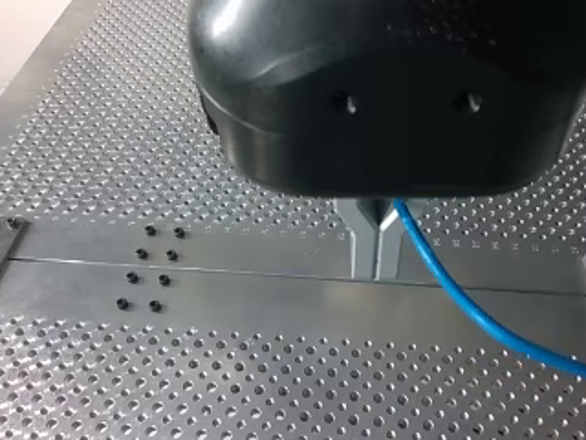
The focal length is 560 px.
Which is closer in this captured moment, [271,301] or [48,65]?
[271,301]

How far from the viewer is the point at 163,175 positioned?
2.124ft

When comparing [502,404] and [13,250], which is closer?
[502,404]

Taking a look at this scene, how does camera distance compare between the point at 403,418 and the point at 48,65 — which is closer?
the point at 403,418

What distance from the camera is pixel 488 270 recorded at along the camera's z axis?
539 mm

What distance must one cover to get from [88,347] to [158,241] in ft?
0.418

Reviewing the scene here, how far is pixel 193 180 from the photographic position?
640mm

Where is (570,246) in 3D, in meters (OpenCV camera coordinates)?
(0.285, 0.027, 0.555)

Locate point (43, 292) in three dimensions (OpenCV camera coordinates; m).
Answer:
(-0.234, 0.069, 0.543)

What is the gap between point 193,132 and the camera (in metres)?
0.696

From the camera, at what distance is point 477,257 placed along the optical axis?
0.550 metres

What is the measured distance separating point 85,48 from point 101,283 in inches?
16.81

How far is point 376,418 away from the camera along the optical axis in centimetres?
44.8

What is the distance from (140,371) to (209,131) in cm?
32.3

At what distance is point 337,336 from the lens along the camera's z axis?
0.497 m

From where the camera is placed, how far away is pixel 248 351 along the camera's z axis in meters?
0.491

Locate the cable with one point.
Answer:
[489,321]

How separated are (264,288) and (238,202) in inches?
4.70
